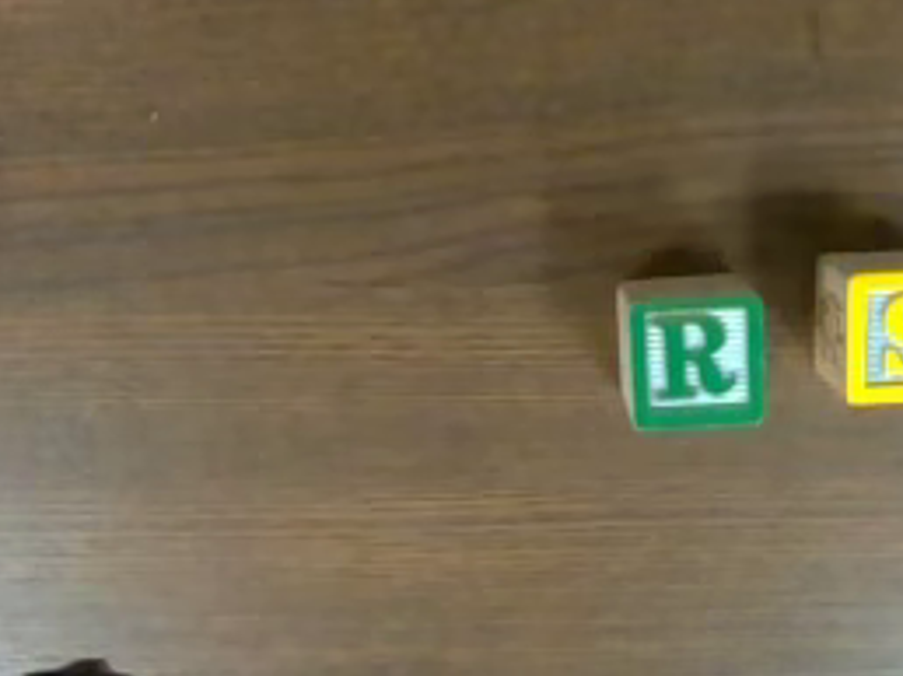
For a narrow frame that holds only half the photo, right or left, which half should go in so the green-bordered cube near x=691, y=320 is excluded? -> left
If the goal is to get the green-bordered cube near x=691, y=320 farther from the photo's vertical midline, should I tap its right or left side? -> left
